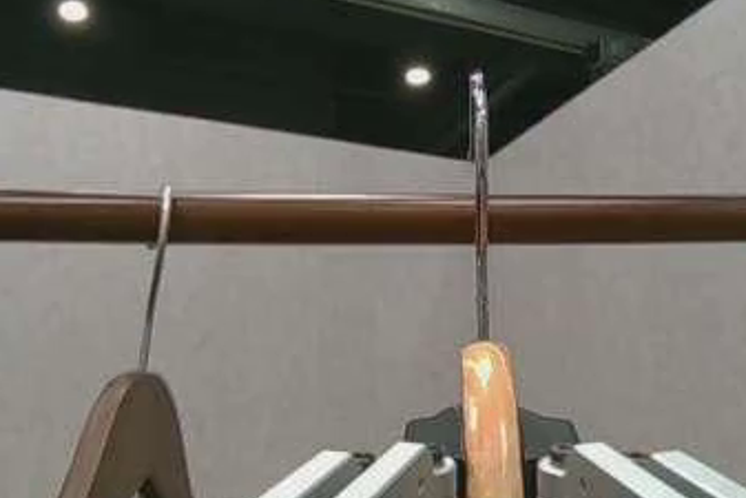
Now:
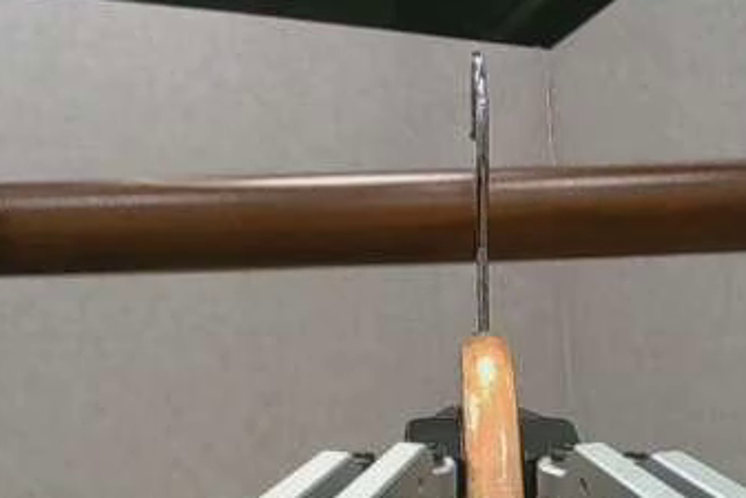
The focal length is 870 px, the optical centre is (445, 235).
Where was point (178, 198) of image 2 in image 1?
[271, 196]
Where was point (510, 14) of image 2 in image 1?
[445, 132]
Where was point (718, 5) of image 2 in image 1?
[626, 128]
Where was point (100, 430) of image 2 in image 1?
out of view
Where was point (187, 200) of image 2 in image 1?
[276, 198]
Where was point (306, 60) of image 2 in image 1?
[260, 164]
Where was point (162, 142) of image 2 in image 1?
hidden
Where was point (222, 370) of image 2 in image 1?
hidden
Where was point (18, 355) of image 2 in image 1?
out of view
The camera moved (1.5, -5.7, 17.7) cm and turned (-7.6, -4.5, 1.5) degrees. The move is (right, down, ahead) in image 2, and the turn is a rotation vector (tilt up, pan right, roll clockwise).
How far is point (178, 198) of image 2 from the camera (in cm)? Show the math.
Match in image 1: (271, 196)
Lens distortion: small
Without the rotation = (271, 196) rotated by (7.6, 4.5, -1.5) degrees = (337, 84)
Disparity in x = 337 - 178 = 159 px
Pixels from centre = 337 - 445 = -108 px
Depth = (focal length · move right - pixels from centre · move ahead) / disparity = (870 · 1.5 - (-108) · 17.7) / 159 = (1305 - (-1911.6)) / 159 = 3216.6 / 159 = 20.2 cm
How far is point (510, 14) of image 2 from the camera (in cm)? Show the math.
Match in image 1: (445, 132)
Lens distortion: small
Without the rotation = (445, 132) rotated by (7.6, 4.5, -1.5) degrees = (510, 11)
Disparity in y = 11 - 14 = -3 px, too small to triangulate
Estimated depth ≈ 567.0 cm
